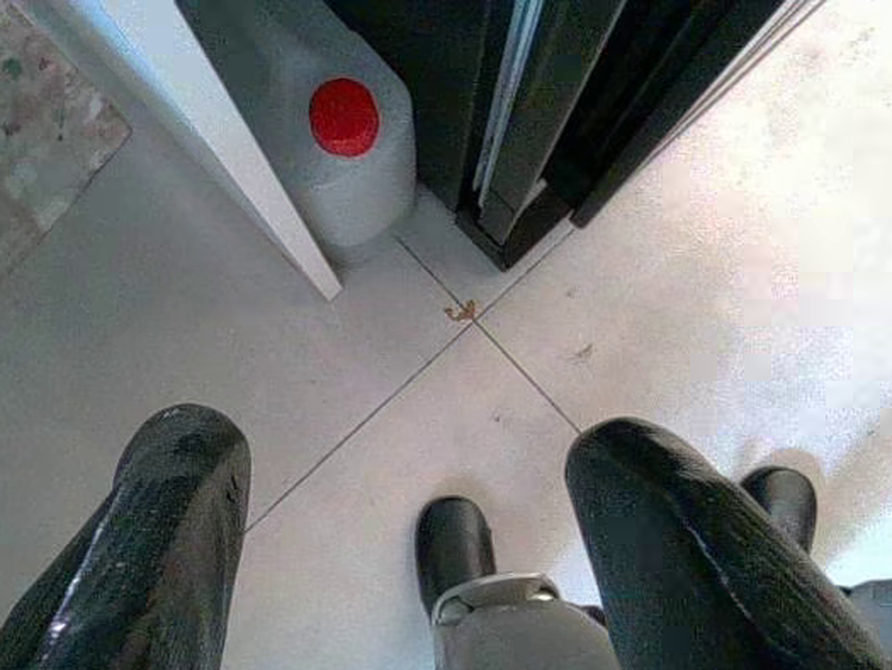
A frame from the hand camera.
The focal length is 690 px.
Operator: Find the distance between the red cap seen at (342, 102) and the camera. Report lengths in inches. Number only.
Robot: 17.3
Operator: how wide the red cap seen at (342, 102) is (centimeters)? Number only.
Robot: 4.4
